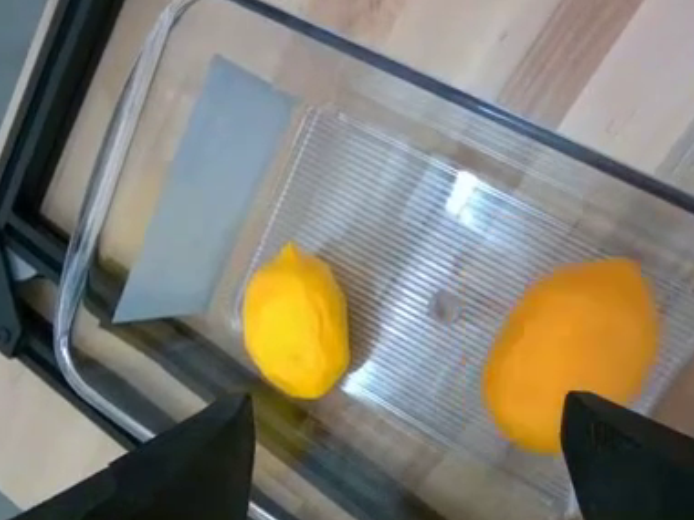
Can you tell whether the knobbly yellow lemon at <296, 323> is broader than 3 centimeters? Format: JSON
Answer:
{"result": true}
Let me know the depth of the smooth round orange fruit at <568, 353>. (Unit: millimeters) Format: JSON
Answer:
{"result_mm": 215}
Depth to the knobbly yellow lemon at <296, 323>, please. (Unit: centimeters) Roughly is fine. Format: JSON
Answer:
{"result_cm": 26}
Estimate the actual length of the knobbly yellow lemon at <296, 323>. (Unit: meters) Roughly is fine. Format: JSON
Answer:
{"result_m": 0.07}
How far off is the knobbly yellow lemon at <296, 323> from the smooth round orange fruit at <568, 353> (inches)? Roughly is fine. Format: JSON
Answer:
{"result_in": 4}
